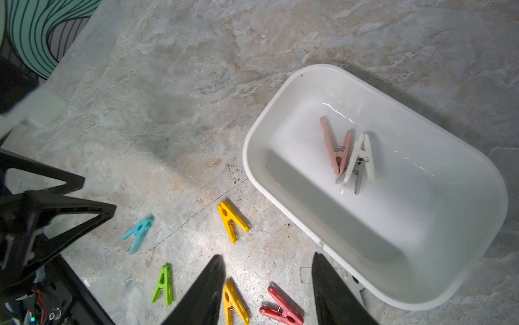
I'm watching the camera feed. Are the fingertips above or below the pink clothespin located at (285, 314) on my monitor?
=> above
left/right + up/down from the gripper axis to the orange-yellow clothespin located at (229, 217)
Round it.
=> 5 centimeters to the left / 10 centimeters down
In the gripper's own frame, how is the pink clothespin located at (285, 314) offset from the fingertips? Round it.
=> 3 centimeters to the right / 18 centimeters down / 6 centimeters forward
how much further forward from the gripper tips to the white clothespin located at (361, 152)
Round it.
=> roughly 16 centimeters
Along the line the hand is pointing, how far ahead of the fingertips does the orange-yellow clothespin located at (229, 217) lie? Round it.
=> roughly 14 centimeters
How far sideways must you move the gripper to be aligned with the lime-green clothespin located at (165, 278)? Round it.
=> 15 centimeters to the left
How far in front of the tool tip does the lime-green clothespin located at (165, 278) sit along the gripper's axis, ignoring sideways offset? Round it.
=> roughly 10 centimeters
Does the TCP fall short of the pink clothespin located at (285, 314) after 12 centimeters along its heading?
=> no
